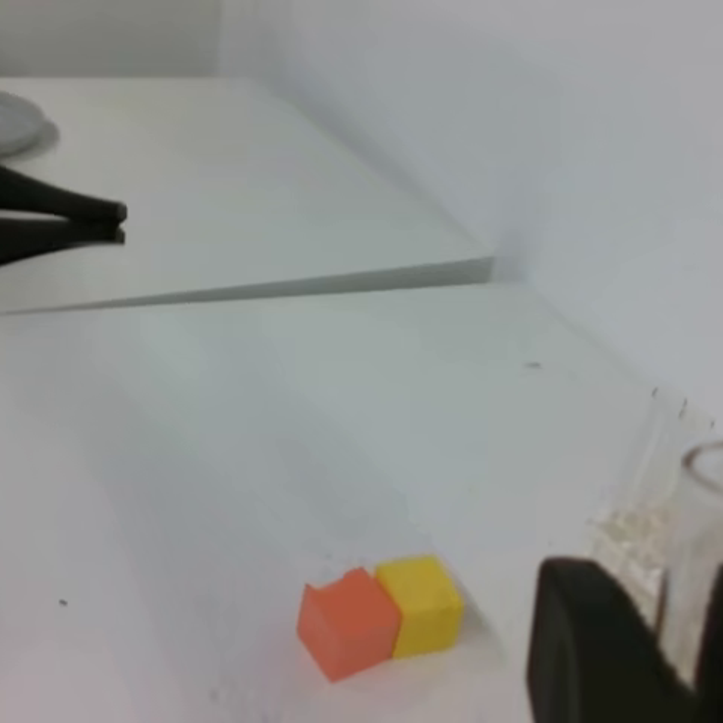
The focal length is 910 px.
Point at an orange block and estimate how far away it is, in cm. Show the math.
Pixel: (350, 621)
Endpoints: (304, 640), (393, 605)
Span in pixels = √((393 − 304)² + (640 − 605)²) = 96 px
Real span ≈ 5.0 cm
Depth = focal length × real span ÷ span in pixels = 910 × 5.0 ÷ 96 = 47.4 cm
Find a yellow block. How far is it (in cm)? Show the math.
Pixel: (417, 583)
Endpoints: (412, 558), (433, 651)
Span in pixels = √((433 − 412)² + (651 − 558)²) = 95 px
Real span ≈ 4.8 cm
Depth = focal length × real span ÷ span in pixels = 910 × 4.8 ÷ 95 = 46.0 cm
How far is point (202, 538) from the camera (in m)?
0.529
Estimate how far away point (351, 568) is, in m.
0.522
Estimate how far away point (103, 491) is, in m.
0.552
